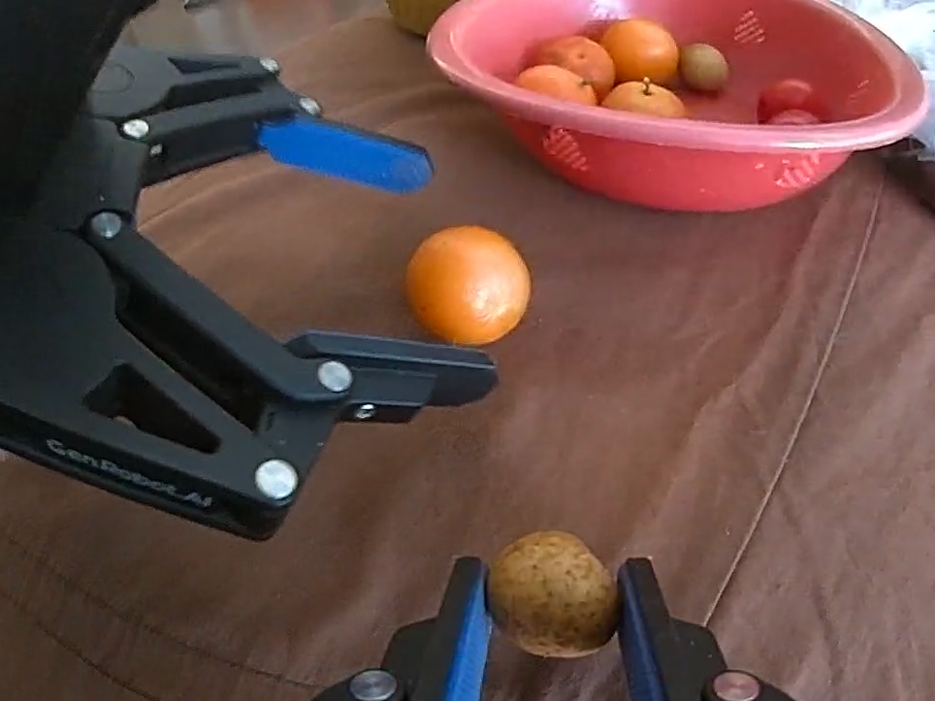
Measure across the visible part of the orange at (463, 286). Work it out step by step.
Actual size: about 3.6 cm
Opposite edges: (405, 286), (530, 286)
Size in the image = 530 - 405 = 125 px
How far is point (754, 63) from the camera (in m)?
0.243
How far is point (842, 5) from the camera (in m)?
0.212
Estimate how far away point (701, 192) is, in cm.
18.0
